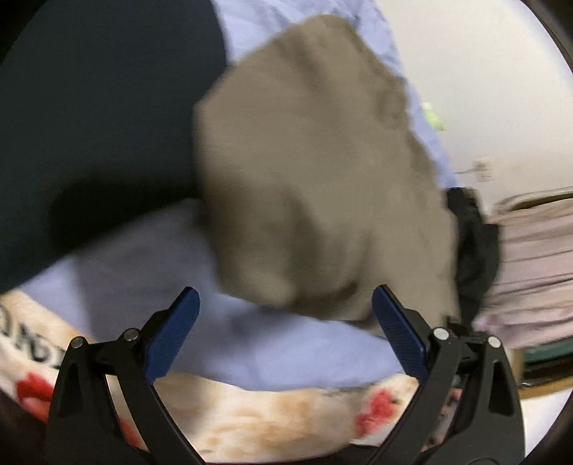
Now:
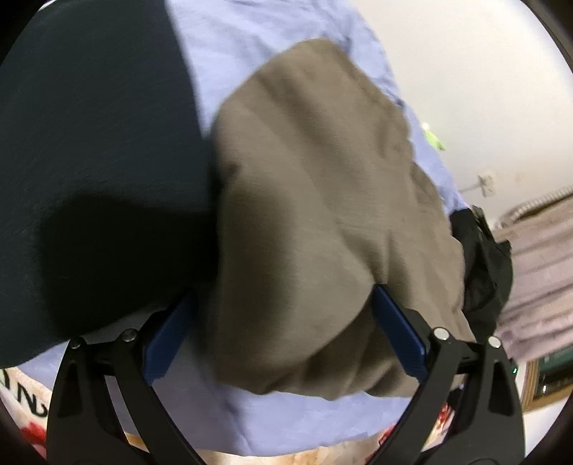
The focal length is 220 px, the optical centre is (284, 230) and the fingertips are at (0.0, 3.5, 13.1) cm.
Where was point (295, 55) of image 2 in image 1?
[308, 27]
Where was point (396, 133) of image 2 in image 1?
[396, 103]
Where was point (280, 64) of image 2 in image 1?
[294, 33]
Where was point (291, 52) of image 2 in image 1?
[304, 24]
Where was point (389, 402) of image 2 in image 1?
[380, 346]
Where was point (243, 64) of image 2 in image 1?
[263, 30]
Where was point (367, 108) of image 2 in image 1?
[370, 78]
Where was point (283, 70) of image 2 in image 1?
[299, 38]
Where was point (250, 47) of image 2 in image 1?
[269, 16]
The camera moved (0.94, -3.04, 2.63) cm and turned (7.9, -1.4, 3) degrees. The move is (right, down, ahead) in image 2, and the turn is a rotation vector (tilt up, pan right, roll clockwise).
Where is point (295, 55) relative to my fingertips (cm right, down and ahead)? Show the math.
In image 1: (308, 27)
Lens distortion: too large to triangulate
Estimated depth ≈ 15.9 cm
Right of the camera ≈ 1.0 cm
Down from the camera ≈ -16.5 cm
Offset = (right, down, depth) − fingertips = (1.0, -16.5, 15.9) − (0.0, 3.5, 13.1) = (1.0, -20.0, 2.8) cm
Between the fingers? no
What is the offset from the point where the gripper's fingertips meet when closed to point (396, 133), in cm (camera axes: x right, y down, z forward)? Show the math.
In image 1: (396, 103)
Lens distortion: too large to triangulate
Estimated depth ≈ 24.9 cm
Right of the camera ≈ 15.2 cm
Down from the camera ≈ -13.1 cm
Offset = (right, down, depth) − fingertips = (15.2, -13.1, 24.9) − (0.0, 3.5, 13.1) = (15.2, -16.6, 11.8) cm
Between the fingers? no
